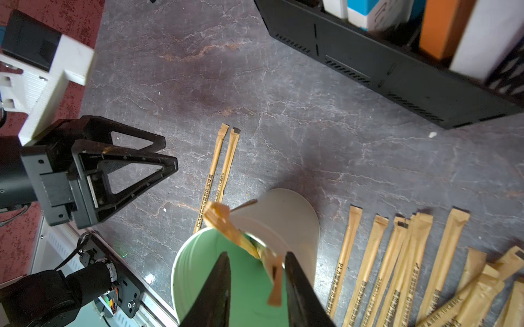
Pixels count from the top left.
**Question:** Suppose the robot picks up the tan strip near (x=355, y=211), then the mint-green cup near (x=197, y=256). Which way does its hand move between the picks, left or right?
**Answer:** left

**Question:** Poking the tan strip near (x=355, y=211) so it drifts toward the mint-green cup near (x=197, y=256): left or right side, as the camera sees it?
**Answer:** right

